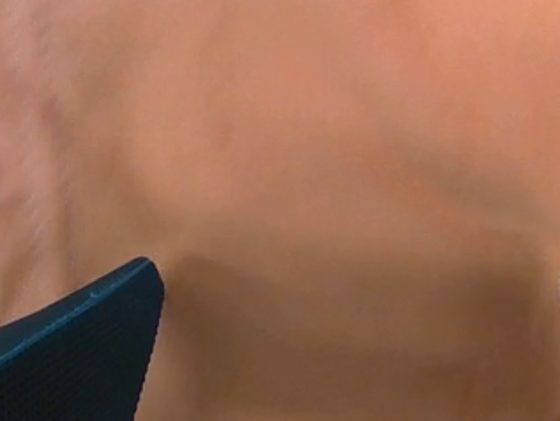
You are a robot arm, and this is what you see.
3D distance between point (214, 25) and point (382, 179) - 5 centimetres
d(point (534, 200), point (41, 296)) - 12 centimetres
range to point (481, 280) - 16 centimetres
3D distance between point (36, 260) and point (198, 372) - 5 centimetres
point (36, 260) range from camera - 17 centimetres
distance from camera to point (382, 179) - 16 centimetres
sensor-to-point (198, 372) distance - 17 centimetres
